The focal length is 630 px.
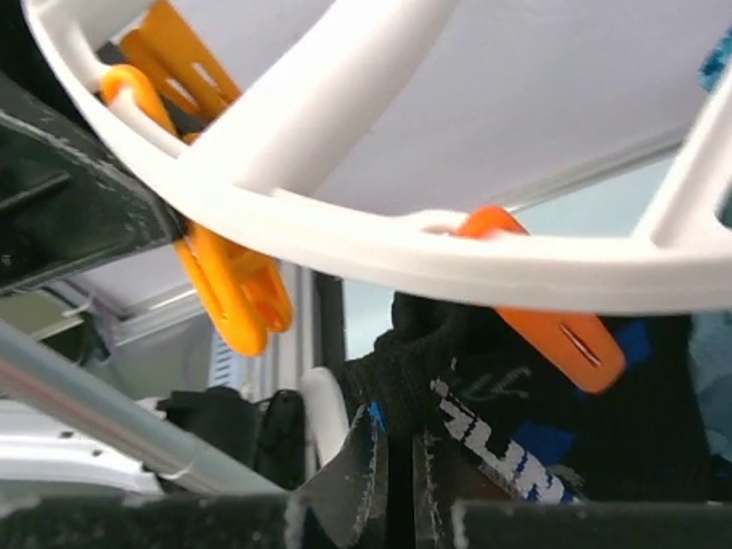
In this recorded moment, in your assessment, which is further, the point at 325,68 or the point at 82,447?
the point at 82,447

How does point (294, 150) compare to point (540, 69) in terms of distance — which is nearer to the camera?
point (294, 150)

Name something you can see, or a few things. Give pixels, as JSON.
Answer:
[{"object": "sock", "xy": [530, 422]}]

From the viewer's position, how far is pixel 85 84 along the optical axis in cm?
17.2

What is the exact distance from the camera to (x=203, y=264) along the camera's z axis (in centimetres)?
16.8

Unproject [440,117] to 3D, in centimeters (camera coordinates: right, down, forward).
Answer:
(7.7, -14.9, 60.3)

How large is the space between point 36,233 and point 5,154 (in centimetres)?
2.5

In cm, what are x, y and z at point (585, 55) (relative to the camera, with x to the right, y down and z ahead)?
(19.8, -19.5, 54.6)

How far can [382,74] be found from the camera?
131 millimetres

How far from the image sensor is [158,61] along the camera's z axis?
201mm

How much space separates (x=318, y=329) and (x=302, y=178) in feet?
1.716

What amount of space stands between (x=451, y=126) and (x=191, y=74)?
0.441m

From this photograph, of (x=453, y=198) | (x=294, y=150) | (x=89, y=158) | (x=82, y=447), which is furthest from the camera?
(x=453, y=198)

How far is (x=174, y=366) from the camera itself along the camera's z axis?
0.718 metres

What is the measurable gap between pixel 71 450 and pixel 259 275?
0.396 m

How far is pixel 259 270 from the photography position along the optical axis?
0.168 metres

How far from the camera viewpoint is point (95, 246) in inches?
7.94

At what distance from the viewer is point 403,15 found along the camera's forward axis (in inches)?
5.05
